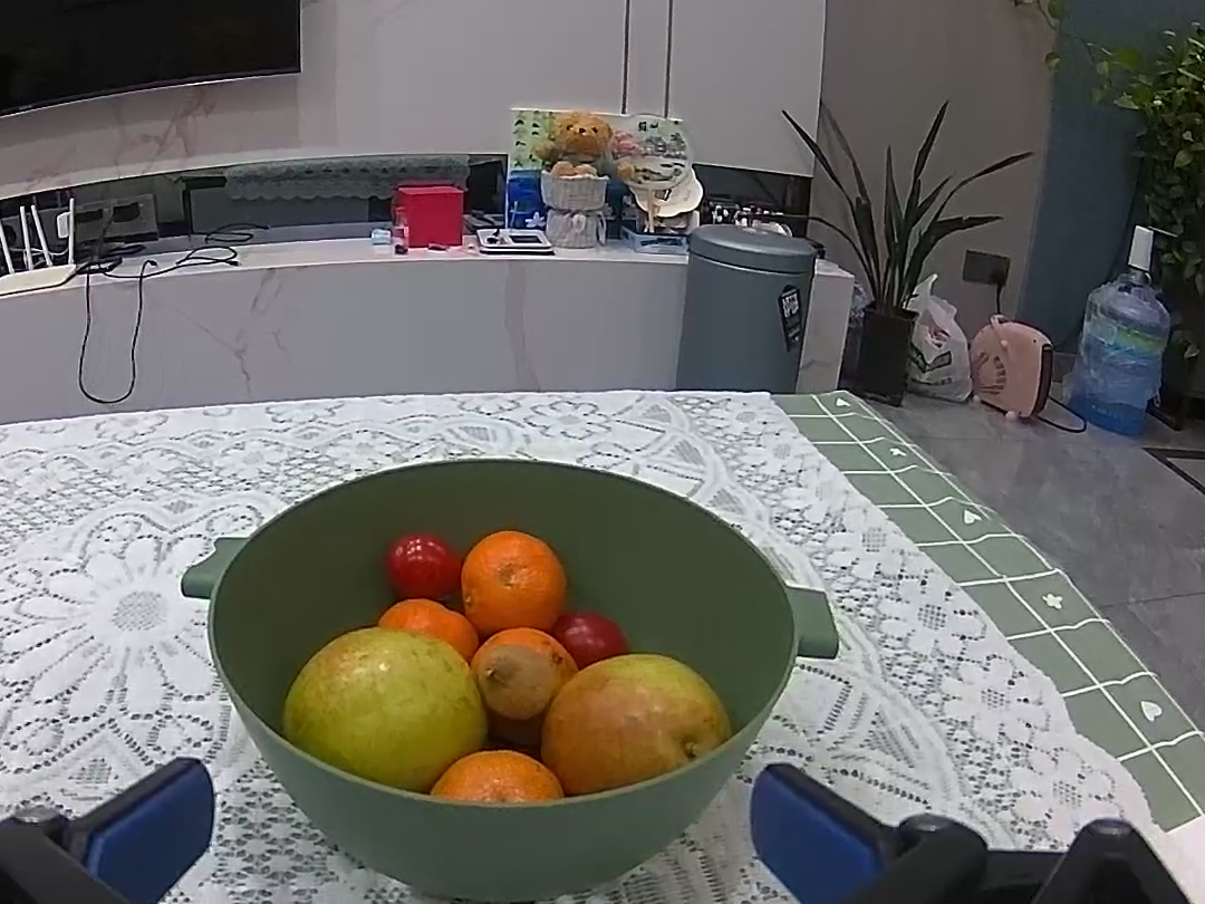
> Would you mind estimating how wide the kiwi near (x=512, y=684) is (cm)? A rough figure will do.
roughly 3 centimeters
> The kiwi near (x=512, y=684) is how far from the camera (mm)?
283 millimeters.
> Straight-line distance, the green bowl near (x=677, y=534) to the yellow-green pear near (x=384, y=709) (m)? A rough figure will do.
Around 0.14 meters.
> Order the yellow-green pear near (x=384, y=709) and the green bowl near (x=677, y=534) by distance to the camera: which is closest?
It's the yellow-green pear.
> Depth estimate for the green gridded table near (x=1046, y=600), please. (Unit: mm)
410 millimeters from the camera.
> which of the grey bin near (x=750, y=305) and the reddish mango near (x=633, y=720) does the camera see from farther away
I think the grey bin.
